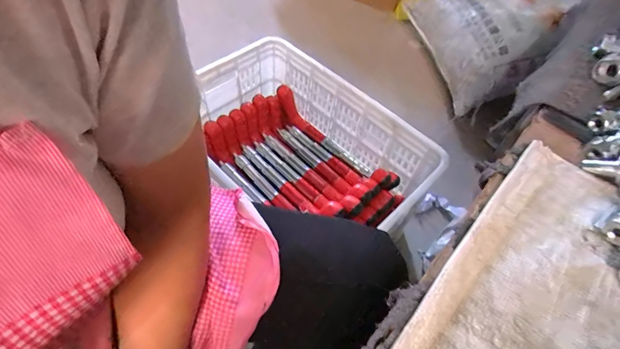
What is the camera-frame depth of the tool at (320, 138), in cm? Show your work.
Edge pixels: (276, 92), (393, 188)
True size parallel to the image plane ≈ 37.3 cm
Apparent size = √((393 - 276)² + (188 - 92)²) = 151 px
Focal length ≈ 350 px
Distance from the camera = focal length × true size / apparent size = 350 × 37.3 / 151 = 86.5 cm
